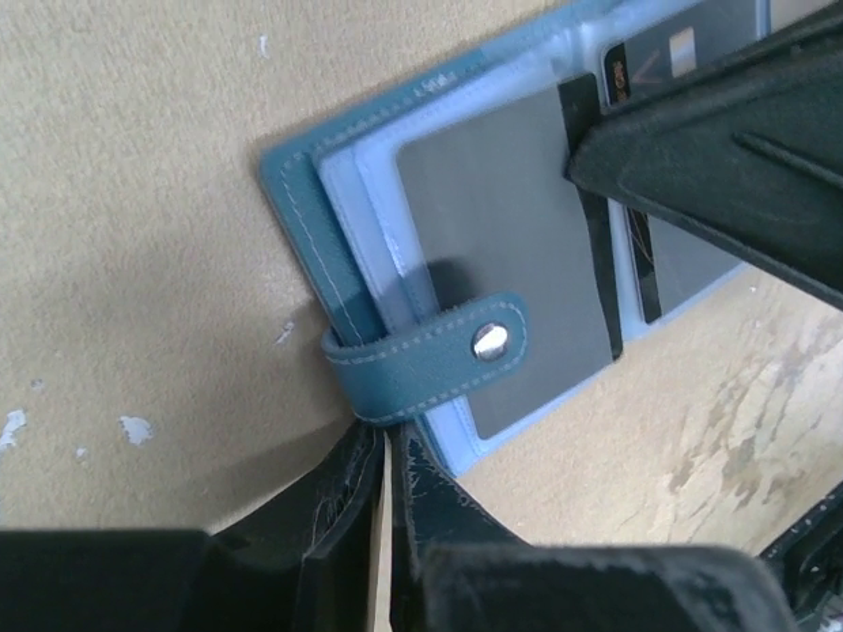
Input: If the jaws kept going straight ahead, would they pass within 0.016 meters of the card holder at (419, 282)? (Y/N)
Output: N
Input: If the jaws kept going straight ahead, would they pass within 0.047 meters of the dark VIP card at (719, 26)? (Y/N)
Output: N
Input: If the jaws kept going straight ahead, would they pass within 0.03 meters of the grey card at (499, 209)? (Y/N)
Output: N
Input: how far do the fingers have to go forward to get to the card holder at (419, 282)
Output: 18 millimeters
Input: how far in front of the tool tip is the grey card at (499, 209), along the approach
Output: 35 millimeters
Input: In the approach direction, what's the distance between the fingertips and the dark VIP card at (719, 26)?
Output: 87 millimeters
